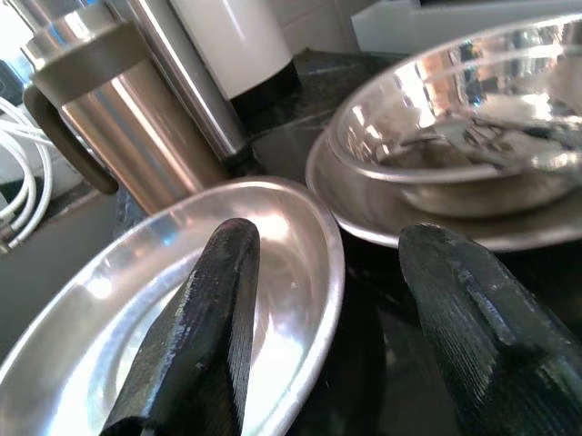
d(the steel bowl at (482, 193), the plate at (136, 282)) - 0.21 m.
less depth (the plate at (136, 282) vs the steel bowl at (482, 193)) - The steel bowl.
larger camera distance pixel (54, 89) or pixel (253, 264) - Pixel (54, 89).
